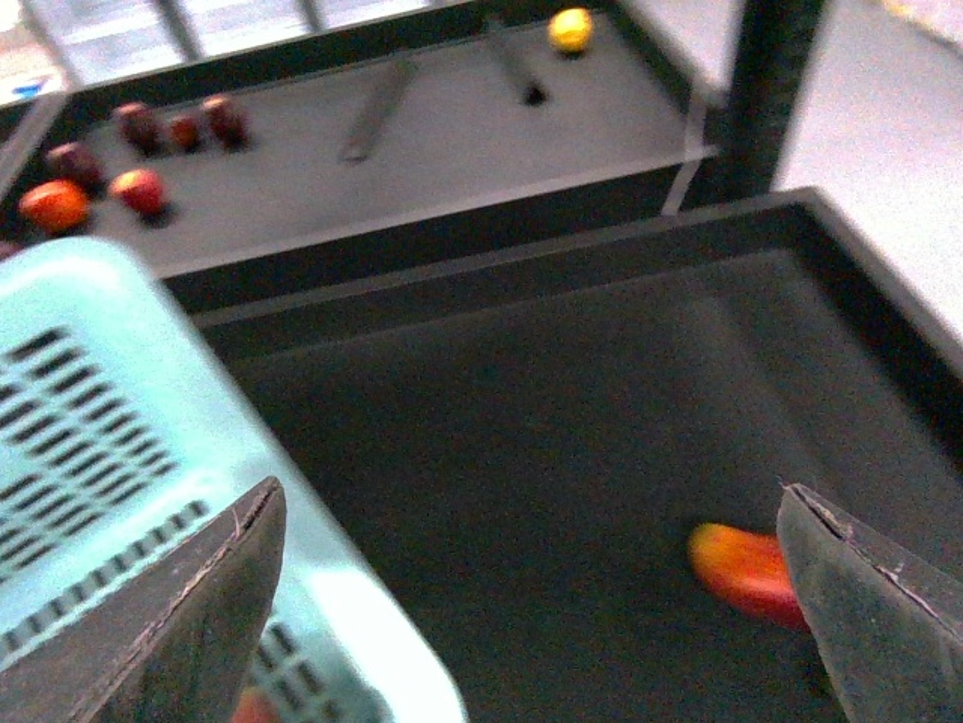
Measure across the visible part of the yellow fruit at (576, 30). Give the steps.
Physical size ≈ 8.4 cm
Edges: (549, 30), (592, 30)
Apparent size = 592 - 549 = 43 px
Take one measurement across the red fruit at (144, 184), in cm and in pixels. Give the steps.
Physical size ≈ 7.3 cm
Edges: (129, 207), (153, 172)
Apparent size = √((153 - 129)² + (207 - 172)²) = 42 px
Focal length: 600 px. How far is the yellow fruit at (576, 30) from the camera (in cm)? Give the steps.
Distance = focal length × physical size / apparent size = 600 × 8.4 / 43 = 117.2 cm
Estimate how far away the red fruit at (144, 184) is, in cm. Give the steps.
Distance = focal length × physical size / apparent size = 600 × 7.3 / 42 = 104.3 cm
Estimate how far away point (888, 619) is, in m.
0.075
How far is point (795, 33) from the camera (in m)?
0.620
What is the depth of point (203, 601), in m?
0.073
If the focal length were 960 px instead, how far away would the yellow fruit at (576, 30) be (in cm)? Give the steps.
Distance = focal length × physical size / apparent size = 960 × 8.4 / 43 = 187.5 cm
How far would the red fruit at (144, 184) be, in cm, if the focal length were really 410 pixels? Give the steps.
Distance = focal length × physical size / apparent size = 410 × 7.3 / 42 = 71.3 cm
